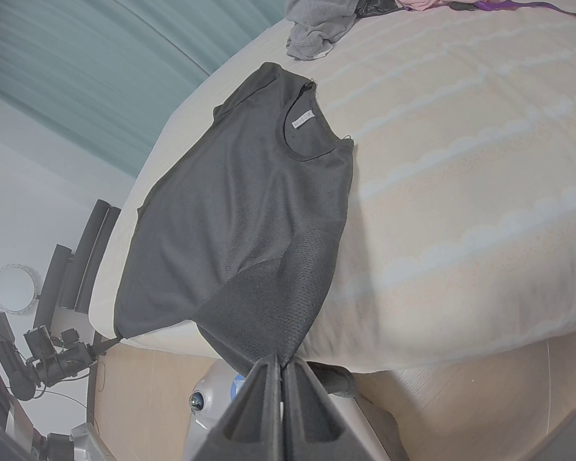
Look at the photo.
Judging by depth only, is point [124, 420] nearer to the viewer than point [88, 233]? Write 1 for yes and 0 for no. 1
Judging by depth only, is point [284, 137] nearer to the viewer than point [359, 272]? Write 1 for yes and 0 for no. 0
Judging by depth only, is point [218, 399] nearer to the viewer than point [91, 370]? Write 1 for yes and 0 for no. 1
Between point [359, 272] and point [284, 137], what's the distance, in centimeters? 20.2
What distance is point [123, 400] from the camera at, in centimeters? 102.4
